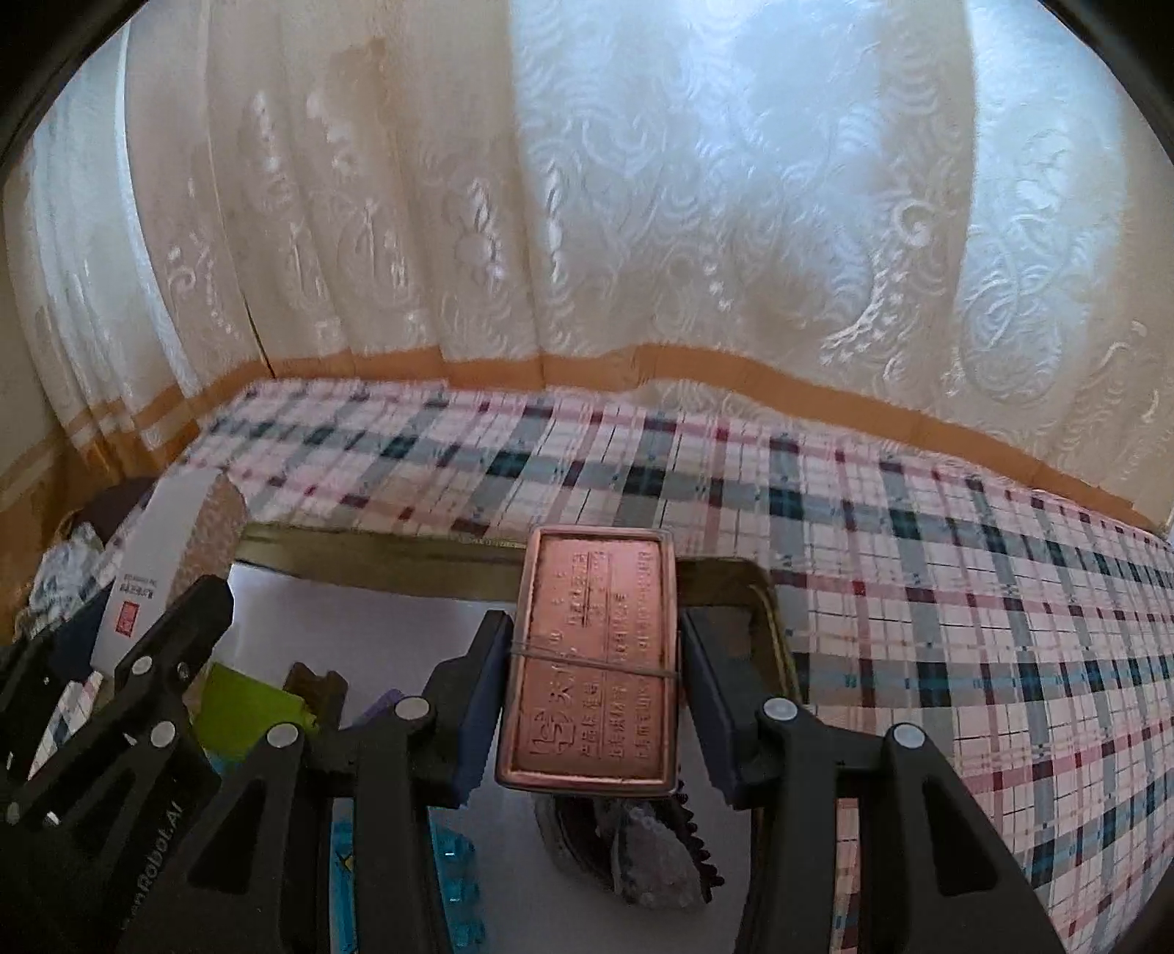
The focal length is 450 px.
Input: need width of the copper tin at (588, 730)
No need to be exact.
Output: 4 cm
